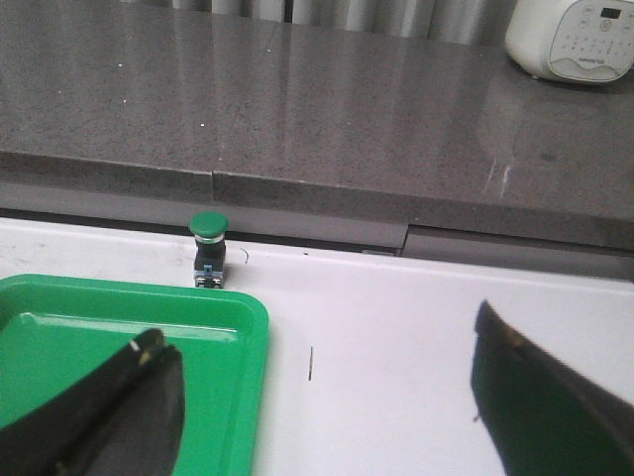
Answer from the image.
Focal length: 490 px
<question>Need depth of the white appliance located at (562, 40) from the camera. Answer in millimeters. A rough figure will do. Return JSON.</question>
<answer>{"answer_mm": 800}</answer>
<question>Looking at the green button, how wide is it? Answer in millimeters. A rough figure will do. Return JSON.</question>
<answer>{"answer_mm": 36}</answer>
